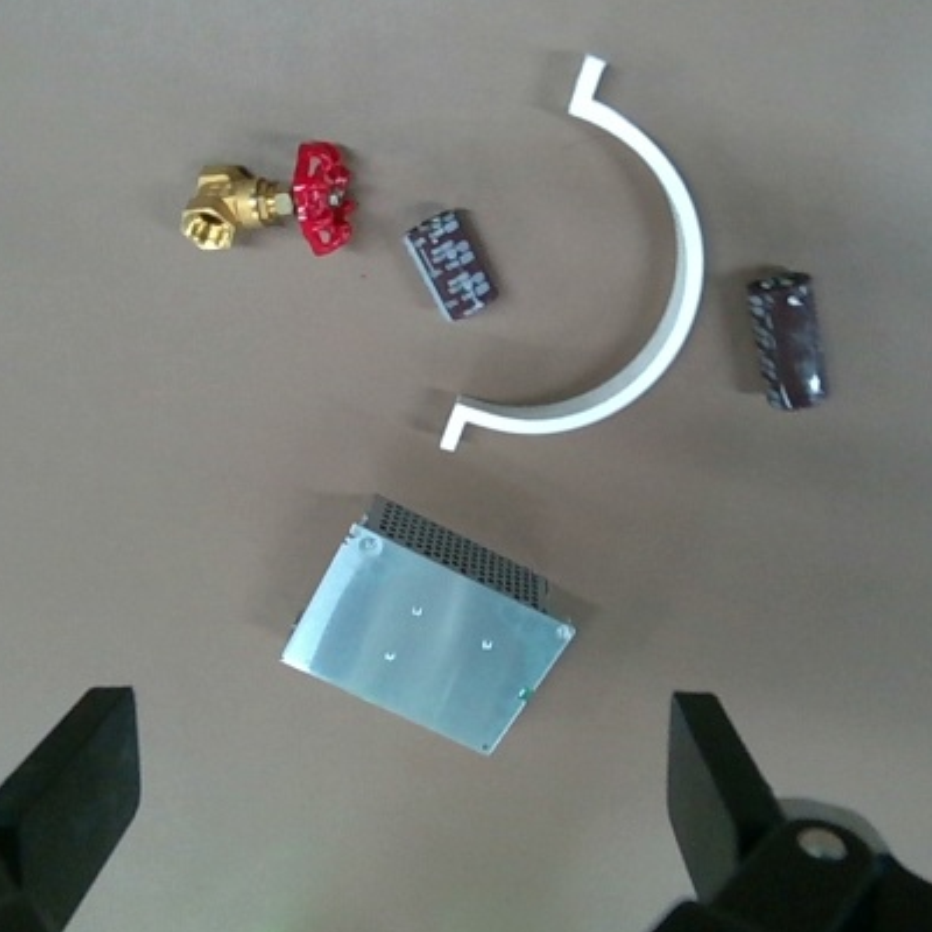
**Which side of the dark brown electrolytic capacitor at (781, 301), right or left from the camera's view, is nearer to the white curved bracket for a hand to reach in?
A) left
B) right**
A

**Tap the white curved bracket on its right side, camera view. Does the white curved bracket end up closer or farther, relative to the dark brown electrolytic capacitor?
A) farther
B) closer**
A

